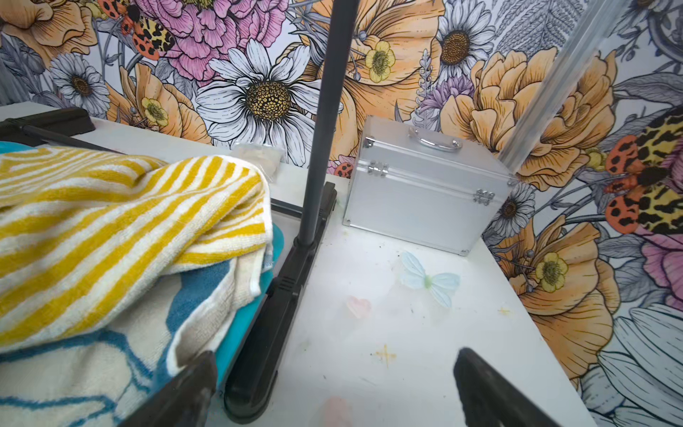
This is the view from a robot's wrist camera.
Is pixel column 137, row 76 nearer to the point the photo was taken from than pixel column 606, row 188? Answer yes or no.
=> No.
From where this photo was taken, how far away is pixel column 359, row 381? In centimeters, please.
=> 25.8 centimeters.
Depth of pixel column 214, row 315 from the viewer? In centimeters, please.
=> 14.9 centimeters.
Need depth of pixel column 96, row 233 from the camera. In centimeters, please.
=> 15.4 centimeters.
